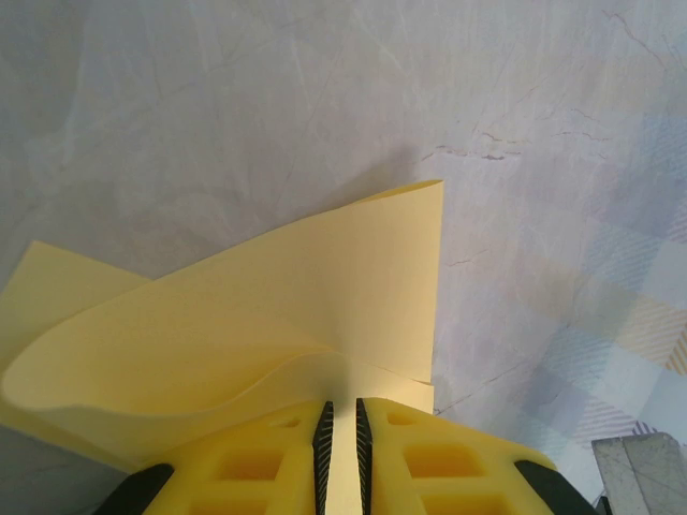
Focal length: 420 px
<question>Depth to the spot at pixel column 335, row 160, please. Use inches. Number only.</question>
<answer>2.8</answer>
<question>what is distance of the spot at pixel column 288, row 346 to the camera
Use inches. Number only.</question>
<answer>3.1</answer>
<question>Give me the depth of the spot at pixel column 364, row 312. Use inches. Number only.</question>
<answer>3.5</answer>
